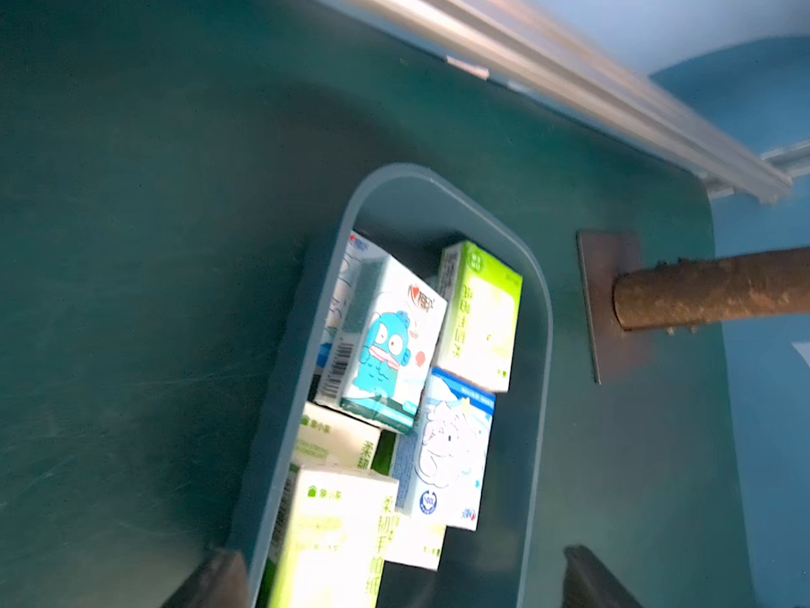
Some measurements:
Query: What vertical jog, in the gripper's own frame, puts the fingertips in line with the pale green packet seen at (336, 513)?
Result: Down 76 mm.
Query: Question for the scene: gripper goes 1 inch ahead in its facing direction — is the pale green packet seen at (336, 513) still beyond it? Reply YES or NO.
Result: YES.
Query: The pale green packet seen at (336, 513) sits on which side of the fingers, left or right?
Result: Left.
